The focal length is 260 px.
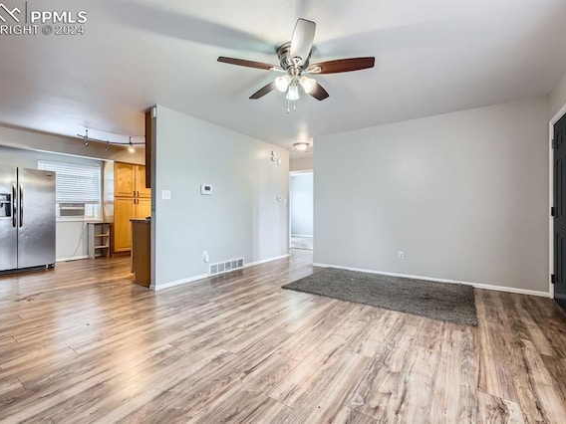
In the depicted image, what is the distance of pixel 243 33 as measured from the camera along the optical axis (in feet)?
7.15

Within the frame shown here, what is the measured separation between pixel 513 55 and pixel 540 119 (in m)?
1.54

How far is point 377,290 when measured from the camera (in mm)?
3664

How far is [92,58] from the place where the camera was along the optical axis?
2526 mm

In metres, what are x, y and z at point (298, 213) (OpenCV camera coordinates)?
(0.64, 0.06, 10.89)

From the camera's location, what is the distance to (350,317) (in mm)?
2781

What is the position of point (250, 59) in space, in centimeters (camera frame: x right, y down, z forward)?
(-31, -148, 256)

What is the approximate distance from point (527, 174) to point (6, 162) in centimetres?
874

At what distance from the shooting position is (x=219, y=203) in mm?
4734

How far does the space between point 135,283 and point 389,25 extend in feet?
14.8

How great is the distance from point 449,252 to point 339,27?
3.52 meters

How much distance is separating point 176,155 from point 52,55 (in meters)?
1.74

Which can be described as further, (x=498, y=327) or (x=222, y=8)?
(x=498, y=327)

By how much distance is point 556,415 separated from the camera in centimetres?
144

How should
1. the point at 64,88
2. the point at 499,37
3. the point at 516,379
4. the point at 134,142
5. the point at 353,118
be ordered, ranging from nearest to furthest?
the point at 516,379 → the point at 499,37 → the point at 64,88 → the point at 353,118 → the point at 134,142

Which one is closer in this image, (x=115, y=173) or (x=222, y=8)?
(x=222, y=8)

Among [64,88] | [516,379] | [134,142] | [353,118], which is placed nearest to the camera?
[516,379]

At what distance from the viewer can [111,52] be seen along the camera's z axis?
95.7 inches

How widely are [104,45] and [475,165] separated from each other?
4706 mm

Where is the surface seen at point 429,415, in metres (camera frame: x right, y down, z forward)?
(0.80, 1.11, 1.44)

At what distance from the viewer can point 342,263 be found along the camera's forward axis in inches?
197

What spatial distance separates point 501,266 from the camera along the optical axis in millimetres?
3674
